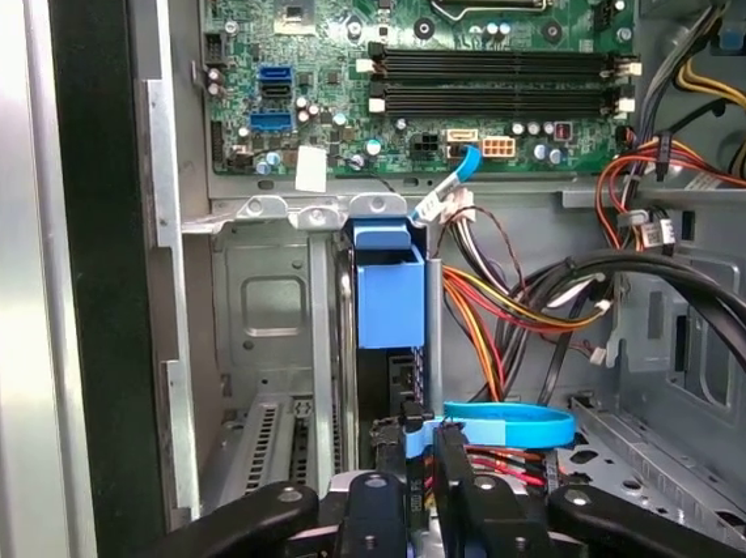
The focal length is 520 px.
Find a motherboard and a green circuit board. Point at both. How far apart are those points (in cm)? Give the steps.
Motherboard: pixel (389, 49), depth ≈ 28.7 cm
Green circuit board: pixel (288, 12), depth ≈ 28.0 cm
Gap across the image ≈ 5.8 cm
Depth gap = 28.7 - 28.0 = 0.7 cm
Straight-line distance = √(gap across the image² + depth gap²) = √(5.8² + 0.7²) = 5.8 cm
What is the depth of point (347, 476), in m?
0.121
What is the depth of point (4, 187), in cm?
28.8
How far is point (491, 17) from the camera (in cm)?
29.2
